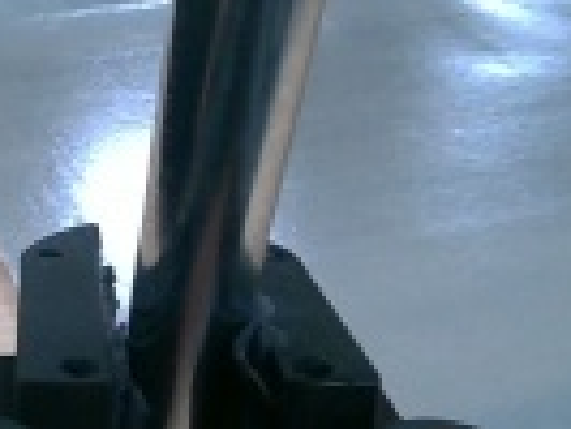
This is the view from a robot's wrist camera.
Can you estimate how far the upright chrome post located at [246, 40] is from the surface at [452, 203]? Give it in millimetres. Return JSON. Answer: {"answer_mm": 212}
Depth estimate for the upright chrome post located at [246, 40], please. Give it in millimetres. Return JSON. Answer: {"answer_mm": 72}
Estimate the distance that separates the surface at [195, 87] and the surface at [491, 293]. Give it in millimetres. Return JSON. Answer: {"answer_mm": 187}
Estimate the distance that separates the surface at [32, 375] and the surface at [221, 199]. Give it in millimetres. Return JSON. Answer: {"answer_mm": 22}
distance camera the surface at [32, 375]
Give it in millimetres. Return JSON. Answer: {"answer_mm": 77}
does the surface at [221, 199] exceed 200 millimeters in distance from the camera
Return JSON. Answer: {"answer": false}
